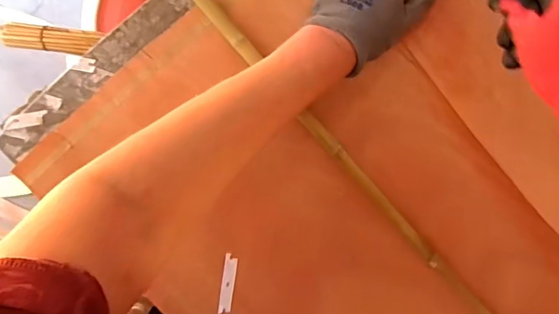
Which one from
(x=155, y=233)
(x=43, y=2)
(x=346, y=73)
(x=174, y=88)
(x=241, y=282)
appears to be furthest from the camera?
(x=43, y=2)

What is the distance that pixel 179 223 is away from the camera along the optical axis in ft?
1.093

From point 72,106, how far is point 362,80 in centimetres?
29.4

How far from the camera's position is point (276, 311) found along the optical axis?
0.499 m

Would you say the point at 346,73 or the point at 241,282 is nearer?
the point at 346,73

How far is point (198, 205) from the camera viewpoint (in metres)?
0.343

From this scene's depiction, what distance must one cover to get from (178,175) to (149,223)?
0.123 feet

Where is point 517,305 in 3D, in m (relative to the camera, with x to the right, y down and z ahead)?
(0.269, 0.168, 0.467)

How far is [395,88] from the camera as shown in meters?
0.445

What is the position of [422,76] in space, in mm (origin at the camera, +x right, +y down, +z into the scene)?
(154, -86, 442)

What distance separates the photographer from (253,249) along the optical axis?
48.7 centimetres

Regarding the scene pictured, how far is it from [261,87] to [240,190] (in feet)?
0.491

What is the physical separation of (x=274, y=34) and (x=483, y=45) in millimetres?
217

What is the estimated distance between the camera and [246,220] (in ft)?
1.576

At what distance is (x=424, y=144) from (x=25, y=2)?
114.4cm

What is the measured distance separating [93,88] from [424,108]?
33.8cm

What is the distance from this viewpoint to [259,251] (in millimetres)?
486

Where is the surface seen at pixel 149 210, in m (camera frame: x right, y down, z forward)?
(-0.087, 0.036, 0.312)

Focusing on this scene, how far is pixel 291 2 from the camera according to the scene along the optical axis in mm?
435

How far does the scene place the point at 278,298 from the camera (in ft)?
1.626

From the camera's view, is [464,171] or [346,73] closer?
[346,73]

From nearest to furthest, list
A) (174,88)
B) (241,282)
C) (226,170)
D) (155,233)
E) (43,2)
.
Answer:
1. (155,233)
2. (226,170)
3. (174,88)
4. (241,282)
5. (43,2)
